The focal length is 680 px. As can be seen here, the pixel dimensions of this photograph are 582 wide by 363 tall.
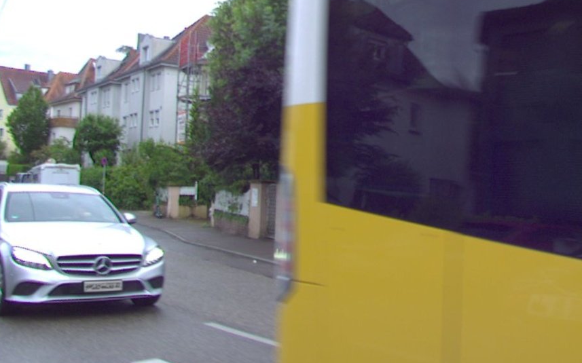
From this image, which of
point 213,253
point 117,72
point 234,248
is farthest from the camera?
point 117,72

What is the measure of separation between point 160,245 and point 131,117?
51.0m

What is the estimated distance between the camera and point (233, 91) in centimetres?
1940

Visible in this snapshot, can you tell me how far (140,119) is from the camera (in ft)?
183

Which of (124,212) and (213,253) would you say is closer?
(124,212)

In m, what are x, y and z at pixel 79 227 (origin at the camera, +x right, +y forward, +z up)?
(-2.39, 8.22, -0.50)

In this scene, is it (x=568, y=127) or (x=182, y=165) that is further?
(x=182, y=165)

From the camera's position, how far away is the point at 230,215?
24657 mm

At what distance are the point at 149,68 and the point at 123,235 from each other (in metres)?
48.8

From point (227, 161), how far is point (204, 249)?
7403 millimetres

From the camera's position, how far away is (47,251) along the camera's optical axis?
314 inches

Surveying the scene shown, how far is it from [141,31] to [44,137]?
20920 millimetres

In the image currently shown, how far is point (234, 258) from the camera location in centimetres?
1474

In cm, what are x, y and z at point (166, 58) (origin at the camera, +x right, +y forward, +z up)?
(-916, 5215, 897)

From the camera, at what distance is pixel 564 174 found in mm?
2292

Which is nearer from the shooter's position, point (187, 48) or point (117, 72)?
point (187, 48)

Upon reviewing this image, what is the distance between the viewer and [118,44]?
80.1 m

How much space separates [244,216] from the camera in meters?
22.2

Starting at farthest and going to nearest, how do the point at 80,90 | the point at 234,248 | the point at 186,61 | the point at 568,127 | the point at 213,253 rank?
the point at 80,90, the point at 186,61, the point at 234,248, the point at 213,253, the point at 568,127

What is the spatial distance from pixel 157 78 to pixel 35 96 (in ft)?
110

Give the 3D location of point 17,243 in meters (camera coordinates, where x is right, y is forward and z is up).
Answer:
(-2.98, 8.01, -0.66)

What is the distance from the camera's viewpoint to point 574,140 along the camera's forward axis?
2.30 metres

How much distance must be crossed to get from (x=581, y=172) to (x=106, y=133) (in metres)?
55.0
